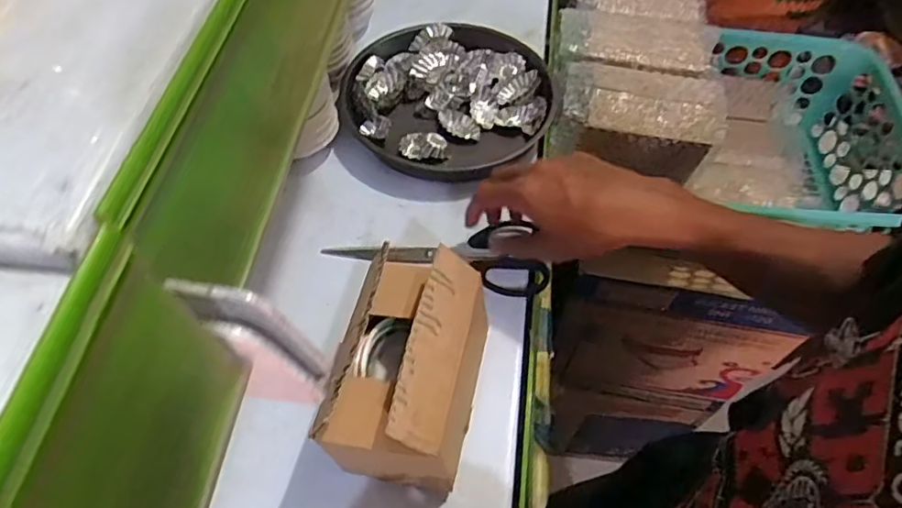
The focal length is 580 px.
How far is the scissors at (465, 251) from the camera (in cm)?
50.8
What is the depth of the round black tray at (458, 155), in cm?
60.4
